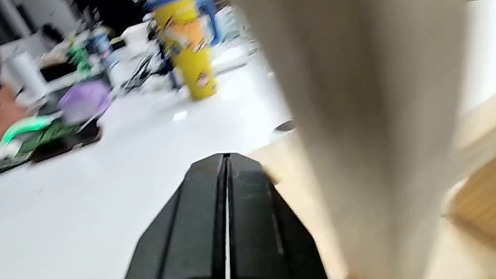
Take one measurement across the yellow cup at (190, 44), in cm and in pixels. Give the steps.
True span ≈ 7.8 cm
Opposite edges: (168, 52), (205, 40)
Span in the image = √((205 - 168)² + (52 - 40)²) = 39 px
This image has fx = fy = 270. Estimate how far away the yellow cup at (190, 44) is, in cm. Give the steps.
Depth = focal length × true span / span in the image = 270 × 7.8 / 39 = 54.0 cm
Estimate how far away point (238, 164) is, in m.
0.085
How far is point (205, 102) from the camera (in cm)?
57.4
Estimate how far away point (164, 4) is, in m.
0.502
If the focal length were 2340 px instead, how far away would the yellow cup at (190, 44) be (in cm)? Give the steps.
Depth = focal length × true span / span in the image = 2340 × 7.8 / 39 = 468.0 cm
